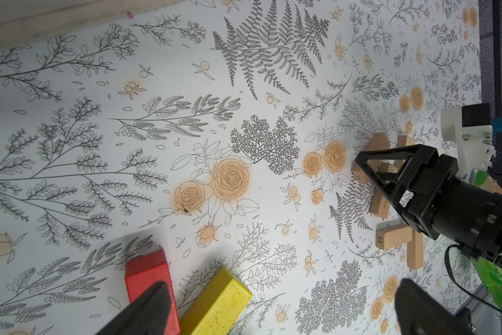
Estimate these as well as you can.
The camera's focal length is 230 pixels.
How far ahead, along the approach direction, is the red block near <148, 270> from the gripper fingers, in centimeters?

About 5.8 cm

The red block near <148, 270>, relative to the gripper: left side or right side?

Left

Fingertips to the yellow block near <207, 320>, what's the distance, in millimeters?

About 143 mm

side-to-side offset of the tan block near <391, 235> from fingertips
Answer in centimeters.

17.2 cm right

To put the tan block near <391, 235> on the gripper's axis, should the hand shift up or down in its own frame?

Down

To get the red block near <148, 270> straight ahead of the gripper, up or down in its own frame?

Down

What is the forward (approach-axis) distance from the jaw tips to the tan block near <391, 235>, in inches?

About 8.0 in

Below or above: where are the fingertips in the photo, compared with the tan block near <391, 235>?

Below

